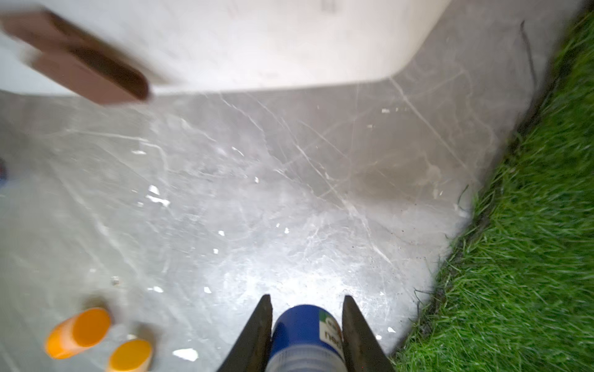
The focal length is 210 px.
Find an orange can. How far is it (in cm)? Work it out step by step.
Location: (79, 332)
Opposite edges: (70, 318), (85, 349)
Span in pixels = √((85 - 70)² + (349 - 318)²) = 34 px
Physical span ≈ 3.1 cm
Distance from the camera = focal length · physical span / span in pixels = 210 · 3.1 / 34 = 19.1 cm
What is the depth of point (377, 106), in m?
0.183
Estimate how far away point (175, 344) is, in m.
0.208
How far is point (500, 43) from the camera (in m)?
0.172
